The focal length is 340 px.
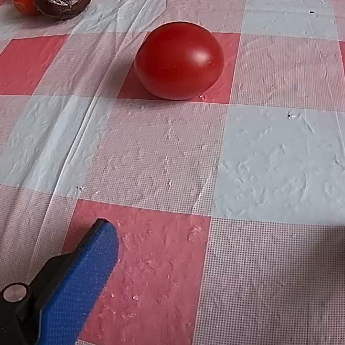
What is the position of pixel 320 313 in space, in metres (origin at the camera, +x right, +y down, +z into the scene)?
(0.047, 0.049, 0.101)

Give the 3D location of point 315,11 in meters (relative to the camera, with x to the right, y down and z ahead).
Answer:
(0.088, -0.101, 0.183)

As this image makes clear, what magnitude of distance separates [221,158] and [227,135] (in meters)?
0.012

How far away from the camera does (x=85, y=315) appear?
94mm

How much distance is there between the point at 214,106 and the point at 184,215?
0.182ft

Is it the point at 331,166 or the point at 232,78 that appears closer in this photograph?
the point at 331,166

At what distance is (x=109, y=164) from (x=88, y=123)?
2.8 centimetres

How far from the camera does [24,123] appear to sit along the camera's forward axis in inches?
6.79

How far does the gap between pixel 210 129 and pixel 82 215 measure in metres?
0.066

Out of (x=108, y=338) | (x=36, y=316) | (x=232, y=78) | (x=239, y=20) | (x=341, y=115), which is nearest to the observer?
(x=36, y=316)

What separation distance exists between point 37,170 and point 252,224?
0.329 ft

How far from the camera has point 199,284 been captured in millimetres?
115

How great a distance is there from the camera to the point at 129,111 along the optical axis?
0.533 ft

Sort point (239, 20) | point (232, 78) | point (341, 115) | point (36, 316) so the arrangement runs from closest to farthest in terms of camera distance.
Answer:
point (36, 316) < point (341, 115) < point (232, 78) < point (239, 20)

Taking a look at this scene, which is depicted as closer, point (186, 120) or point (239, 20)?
point (186, 120)

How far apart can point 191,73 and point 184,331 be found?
0.102 meters

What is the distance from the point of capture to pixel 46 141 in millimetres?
162

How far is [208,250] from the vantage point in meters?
0.121

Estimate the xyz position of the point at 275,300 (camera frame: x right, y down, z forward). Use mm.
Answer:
(33, 44, 107)

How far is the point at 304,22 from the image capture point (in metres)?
0.177

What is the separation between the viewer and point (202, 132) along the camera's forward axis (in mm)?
148

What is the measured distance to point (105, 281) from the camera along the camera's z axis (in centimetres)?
12.1
